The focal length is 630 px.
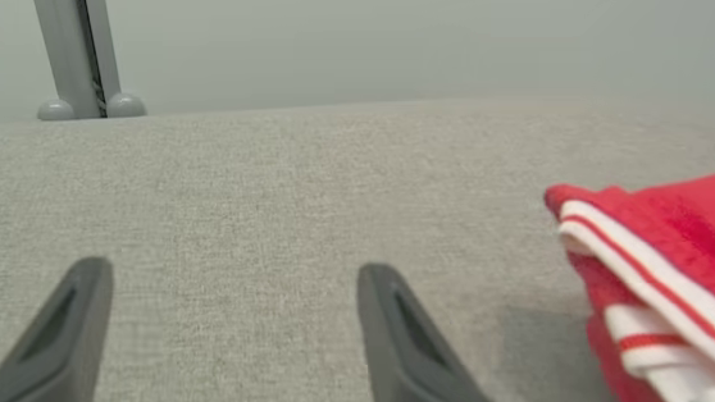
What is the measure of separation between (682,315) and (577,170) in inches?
6.53

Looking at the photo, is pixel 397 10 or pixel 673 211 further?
pixel 397 10

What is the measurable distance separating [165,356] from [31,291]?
0.201 ft

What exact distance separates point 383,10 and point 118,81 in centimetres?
27.0

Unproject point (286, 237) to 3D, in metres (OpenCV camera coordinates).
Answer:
(-0.028, 0.014, 0.244)

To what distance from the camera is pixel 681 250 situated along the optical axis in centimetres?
16.4

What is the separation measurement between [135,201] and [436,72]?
45.9cm

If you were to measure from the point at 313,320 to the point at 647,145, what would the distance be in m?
0.21

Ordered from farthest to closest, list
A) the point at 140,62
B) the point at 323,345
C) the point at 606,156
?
the point at 140,62 > the point at 606,156 > the point at 323,345

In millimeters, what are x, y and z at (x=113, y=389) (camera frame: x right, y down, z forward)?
(-71, 56, 173)

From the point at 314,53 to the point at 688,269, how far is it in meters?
0.52

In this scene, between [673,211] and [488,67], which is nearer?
[673,211]

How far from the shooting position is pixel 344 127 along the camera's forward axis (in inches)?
13.37

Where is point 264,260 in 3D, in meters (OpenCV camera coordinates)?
(-0.035, 0.022, 0.230)

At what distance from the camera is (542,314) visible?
0.723 ft

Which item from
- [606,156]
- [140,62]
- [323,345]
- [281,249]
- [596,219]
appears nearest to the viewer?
[596,219]

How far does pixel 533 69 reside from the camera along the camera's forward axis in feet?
2.22

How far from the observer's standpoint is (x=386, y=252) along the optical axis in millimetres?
240

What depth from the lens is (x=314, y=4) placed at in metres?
0.61

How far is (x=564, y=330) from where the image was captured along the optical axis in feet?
0.71

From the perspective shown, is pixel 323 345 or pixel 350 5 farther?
pixel 350 5

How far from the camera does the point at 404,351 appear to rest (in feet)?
0.29

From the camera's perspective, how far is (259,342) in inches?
7.71
